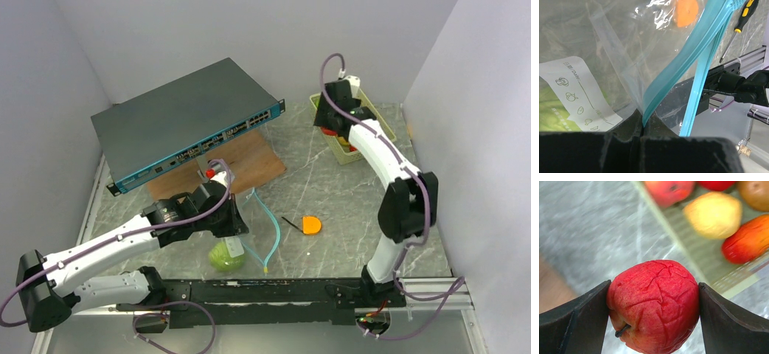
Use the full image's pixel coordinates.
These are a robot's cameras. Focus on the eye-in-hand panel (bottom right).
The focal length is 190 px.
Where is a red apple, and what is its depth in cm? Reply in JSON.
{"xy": [655, 307], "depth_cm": 11.1}
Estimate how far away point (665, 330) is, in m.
0.11
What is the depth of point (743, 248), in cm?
28.2
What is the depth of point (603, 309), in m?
0.12
